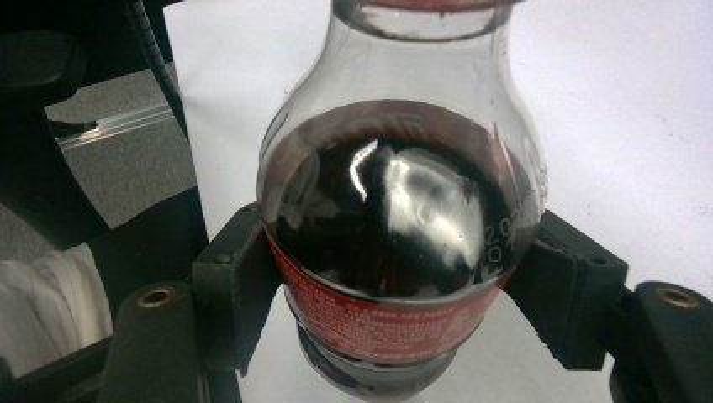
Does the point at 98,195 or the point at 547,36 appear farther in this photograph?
the point at 98,195

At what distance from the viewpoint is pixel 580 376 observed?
0.167 m

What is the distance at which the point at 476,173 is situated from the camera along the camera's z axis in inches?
2.67

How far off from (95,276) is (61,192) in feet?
0.344

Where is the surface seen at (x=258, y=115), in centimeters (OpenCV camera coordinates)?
(-7.7, -6.8, 28.6)

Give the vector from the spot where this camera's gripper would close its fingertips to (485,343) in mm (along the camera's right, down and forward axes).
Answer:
(55, 64, 67)

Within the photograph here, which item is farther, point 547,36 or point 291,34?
point 291,34

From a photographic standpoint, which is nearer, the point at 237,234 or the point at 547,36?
the point at 237,234

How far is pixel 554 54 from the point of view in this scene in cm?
29.2

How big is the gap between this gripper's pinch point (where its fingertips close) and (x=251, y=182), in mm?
160

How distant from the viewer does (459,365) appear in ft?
0.573

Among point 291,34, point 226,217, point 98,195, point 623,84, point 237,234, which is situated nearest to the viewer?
point 237,234

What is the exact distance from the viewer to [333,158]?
0.227ft

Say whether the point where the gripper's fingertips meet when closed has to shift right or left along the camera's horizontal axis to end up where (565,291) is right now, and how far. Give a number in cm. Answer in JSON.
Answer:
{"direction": "right", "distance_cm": 3.4}

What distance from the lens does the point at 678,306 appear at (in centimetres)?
6.2

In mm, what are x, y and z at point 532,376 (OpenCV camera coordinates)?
(82, 82, 169)

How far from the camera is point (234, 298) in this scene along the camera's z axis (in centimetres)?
7.0

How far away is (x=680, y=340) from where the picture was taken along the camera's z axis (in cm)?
5.5

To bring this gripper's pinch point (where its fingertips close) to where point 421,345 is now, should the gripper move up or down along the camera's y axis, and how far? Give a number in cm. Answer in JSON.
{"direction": "down", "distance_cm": 2.4}

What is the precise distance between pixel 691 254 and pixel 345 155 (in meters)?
0.223

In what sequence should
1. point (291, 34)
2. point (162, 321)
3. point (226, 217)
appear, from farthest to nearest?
point (291, 34)
point (226, 217)
point (162, 321)

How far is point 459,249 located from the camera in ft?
0.222

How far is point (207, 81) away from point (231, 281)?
0.294 metres

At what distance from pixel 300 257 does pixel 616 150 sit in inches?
9.70

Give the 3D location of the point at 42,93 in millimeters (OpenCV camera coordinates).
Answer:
(-231, -80, 268)

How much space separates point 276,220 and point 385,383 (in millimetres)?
55

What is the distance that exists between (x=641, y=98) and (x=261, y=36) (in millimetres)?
316
